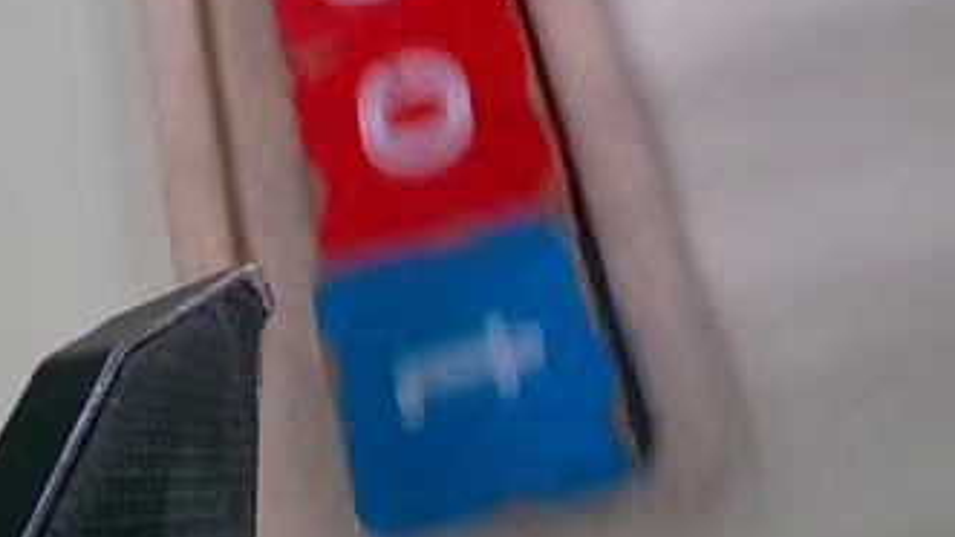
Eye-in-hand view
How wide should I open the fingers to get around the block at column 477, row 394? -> I'd put it at 3.1 cm.
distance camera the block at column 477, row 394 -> It's about 12.5 cm away.
